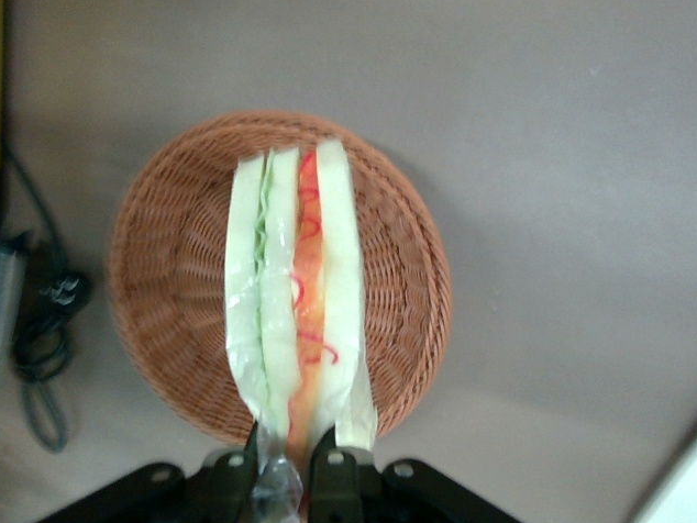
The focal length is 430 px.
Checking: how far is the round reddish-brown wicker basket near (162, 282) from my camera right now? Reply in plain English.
The camera sees the round reddish-brown wicker basket near (162, 282) at a depth of 396 millimeters.
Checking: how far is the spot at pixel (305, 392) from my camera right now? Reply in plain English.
The camera sees the spot at pixel (305, 392) at a depth of 130 millimeters.
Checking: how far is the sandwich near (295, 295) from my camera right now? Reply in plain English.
The camera sees the sandwich near (295, 295) at a depth of 133 millimeters.
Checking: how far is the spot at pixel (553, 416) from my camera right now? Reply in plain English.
The camera sees the spot at pixel (553, 416) at a depth of 376 millimeters.
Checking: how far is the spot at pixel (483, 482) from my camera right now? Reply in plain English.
The camera sees the spot at pixel (483, 482) at a depth of 403 millimeters.
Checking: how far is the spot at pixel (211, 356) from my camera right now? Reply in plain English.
The camera sees the spot at pixel (211, 356) at a depth of 410 millimeters.
